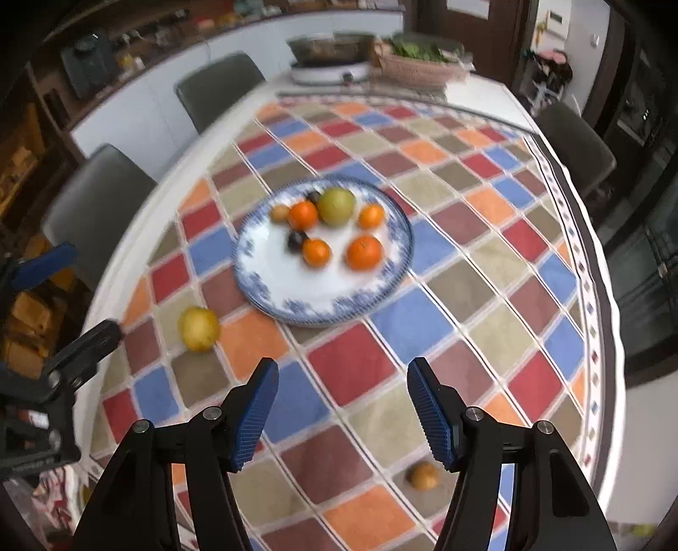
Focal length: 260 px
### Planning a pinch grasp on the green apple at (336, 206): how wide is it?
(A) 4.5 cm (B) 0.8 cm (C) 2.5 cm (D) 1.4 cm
A

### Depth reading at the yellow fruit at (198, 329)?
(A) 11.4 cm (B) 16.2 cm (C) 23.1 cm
C

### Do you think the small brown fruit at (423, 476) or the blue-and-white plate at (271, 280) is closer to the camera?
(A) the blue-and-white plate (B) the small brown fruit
B

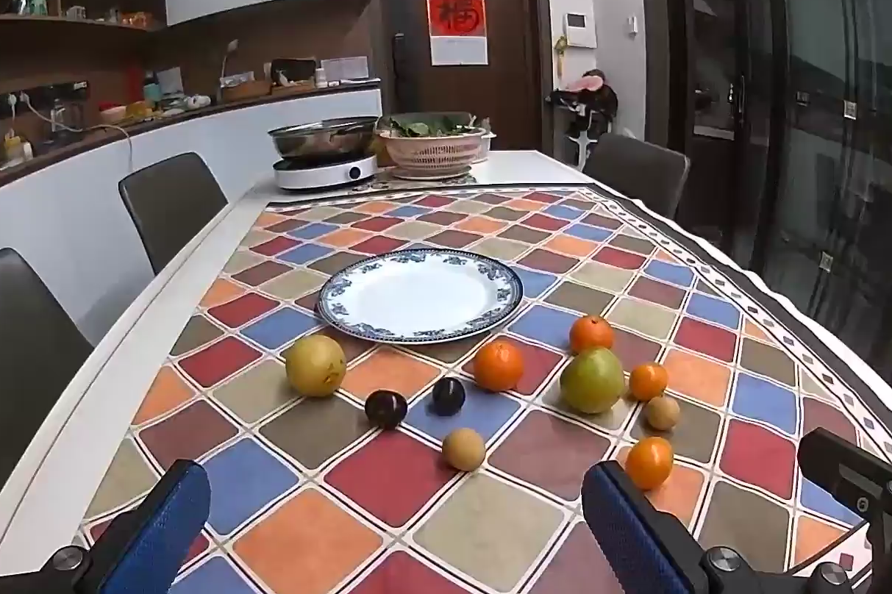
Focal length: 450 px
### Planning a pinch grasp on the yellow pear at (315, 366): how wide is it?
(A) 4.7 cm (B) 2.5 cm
A

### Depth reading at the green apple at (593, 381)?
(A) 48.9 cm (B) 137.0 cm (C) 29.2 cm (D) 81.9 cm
C

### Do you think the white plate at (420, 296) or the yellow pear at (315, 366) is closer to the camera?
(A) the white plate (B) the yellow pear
B

